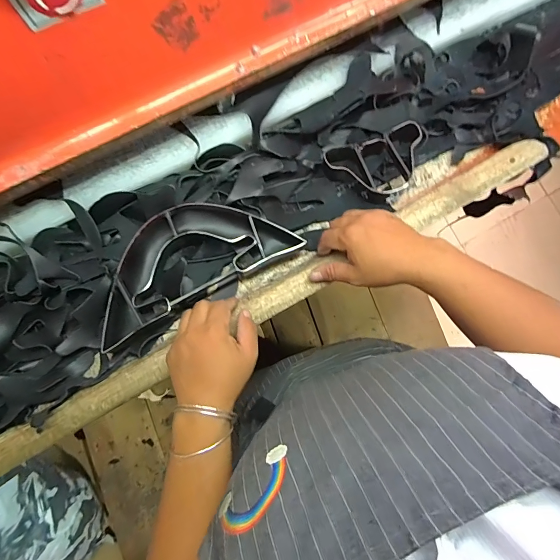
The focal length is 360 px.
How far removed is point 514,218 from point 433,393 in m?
1.654

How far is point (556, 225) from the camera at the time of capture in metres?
1.585

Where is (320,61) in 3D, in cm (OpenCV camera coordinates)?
(5.7, -30.5, 49.9)

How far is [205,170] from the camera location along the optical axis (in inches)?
18.11

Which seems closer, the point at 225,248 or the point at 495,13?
the point at 225,248

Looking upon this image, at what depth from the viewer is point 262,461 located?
24.9 cm

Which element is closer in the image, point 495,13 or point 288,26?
point 288,26

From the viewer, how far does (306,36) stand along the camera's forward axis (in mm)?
434

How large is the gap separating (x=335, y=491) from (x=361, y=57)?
0.518m

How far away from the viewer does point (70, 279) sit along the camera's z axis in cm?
44.6

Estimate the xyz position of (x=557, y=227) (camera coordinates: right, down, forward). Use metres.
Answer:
(1.232, -0.232, 1.585)

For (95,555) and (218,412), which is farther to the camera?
(95,555)

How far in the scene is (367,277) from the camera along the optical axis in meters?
0.378

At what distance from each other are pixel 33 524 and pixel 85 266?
36.70 inches

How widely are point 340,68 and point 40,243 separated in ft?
1.483

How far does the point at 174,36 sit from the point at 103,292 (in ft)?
0.940

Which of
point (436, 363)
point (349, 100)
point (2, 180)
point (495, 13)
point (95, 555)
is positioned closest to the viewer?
point (436, 363)

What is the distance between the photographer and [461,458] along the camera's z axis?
7.59 inches

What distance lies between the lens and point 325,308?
135.4cm

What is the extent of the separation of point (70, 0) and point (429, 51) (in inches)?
18.44

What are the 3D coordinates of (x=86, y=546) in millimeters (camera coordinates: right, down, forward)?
(-595, 820, 1099)

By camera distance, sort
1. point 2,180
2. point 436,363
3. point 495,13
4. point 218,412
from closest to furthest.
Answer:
point 436,363
point 218,412
point 2,180
point 495,13

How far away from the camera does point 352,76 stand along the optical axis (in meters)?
0.483
